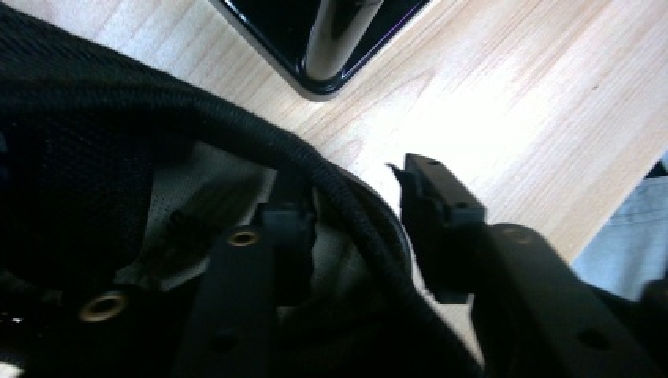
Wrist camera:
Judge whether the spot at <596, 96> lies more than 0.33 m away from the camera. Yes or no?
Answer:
No.
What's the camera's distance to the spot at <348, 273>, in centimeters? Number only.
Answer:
15.5
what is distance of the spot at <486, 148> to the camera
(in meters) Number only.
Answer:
0.171
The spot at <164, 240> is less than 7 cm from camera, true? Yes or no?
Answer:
No.
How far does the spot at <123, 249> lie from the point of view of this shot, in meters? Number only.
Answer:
0.122
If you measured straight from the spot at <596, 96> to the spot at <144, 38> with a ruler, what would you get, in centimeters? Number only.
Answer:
22.4
